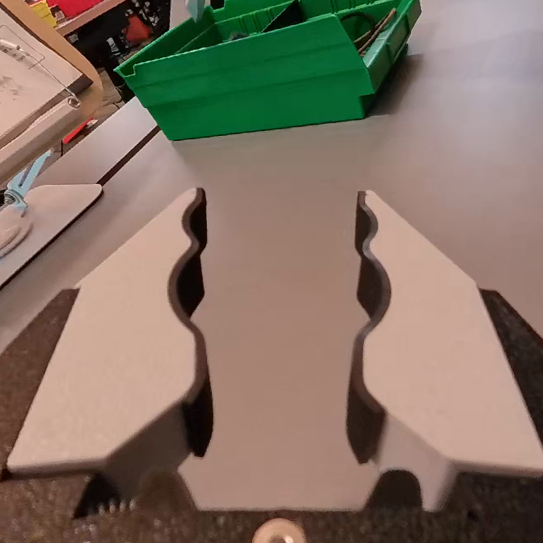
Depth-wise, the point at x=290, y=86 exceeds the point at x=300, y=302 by 0.143 m.
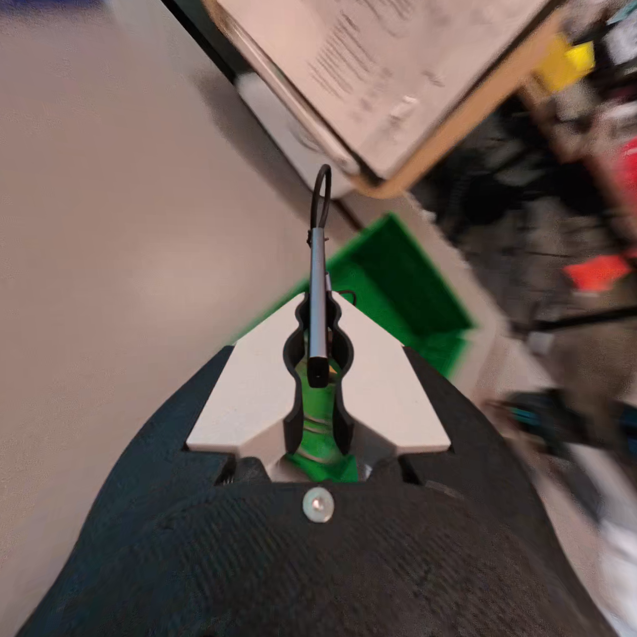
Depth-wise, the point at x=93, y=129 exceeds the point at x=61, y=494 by 0.082 m.
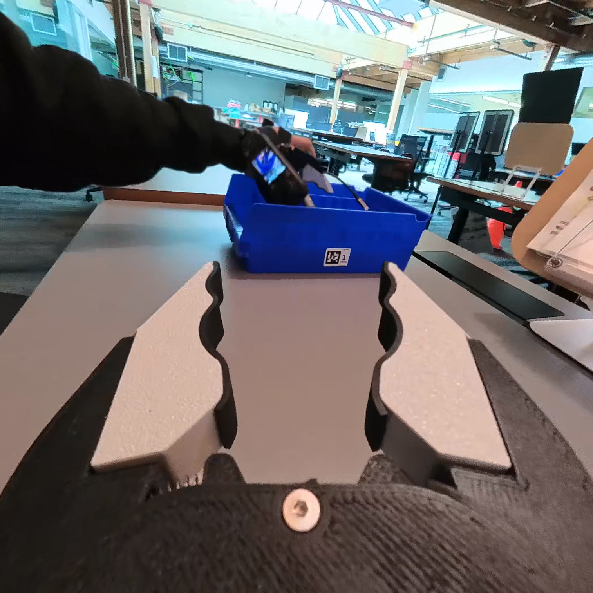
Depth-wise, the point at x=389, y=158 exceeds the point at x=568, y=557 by 3.228 m.
